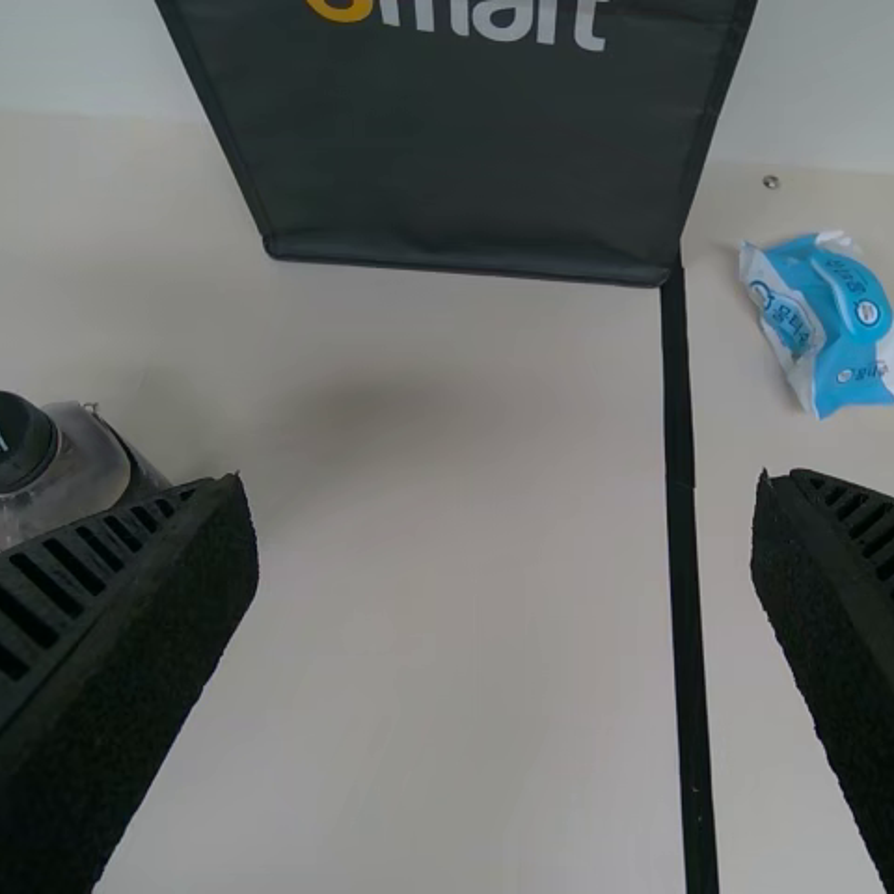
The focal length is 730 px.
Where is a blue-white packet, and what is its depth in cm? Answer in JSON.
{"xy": [829, 326], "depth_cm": 46.4}
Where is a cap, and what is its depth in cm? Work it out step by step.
Position in the image: (6, 436)
Edges: (8, 393), (8, 492)
Span in pixels = 492 - 393 = 99 px
Actual span ≈ 3.9 cm
Distance from the camera = focal length × actual span / span in pixels = 730 × 3.9 / 99 = 28.8 cm
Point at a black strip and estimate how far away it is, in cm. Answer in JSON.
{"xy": [677, 380], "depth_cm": 50.5}
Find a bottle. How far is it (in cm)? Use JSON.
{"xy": [40, 470], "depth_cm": 29.2}
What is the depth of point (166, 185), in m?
0.543
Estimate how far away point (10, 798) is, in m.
0.061
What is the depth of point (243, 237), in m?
0.528
